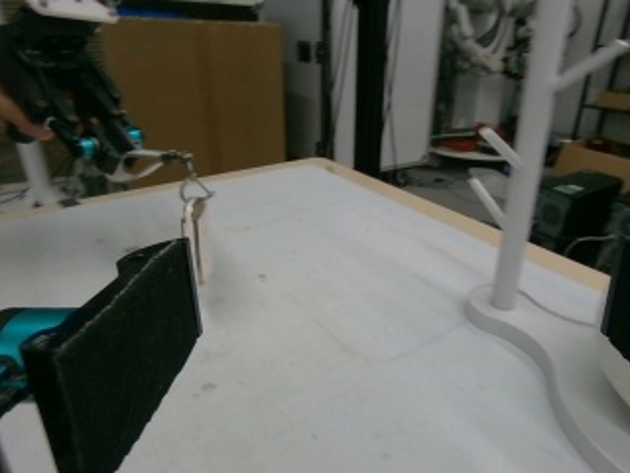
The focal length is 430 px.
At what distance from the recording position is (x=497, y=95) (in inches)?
122.35

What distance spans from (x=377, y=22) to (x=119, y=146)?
1.229m

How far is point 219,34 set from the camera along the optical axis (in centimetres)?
193.2

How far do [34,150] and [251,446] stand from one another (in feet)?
7.596

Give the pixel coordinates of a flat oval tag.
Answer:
(193, 237)

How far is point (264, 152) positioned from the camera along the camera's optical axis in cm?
225.9

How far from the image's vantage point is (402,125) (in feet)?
8.823

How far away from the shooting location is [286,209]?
23.06 inches

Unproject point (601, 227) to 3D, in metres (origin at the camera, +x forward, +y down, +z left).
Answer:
(1.656, -0.036, -1.180)

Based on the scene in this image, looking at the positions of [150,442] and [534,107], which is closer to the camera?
[150,442]

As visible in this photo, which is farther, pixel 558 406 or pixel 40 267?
pixel 40 267

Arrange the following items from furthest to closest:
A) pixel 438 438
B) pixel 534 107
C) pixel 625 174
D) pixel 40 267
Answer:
pixel 625 174, pixel 40 267, pixel 534 107, pixel 438 438

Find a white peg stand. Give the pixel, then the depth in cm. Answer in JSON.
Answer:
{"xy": [526, 148], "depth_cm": 28.9}

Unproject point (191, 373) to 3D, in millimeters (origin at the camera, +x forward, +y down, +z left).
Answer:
(309, 96, 86)

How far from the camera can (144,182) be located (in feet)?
6.646

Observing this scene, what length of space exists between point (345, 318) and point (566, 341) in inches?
6.77

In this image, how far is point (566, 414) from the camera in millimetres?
249

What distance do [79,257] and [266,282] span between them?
21.1 cm

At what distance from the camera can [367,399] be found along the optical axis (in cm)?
28.1
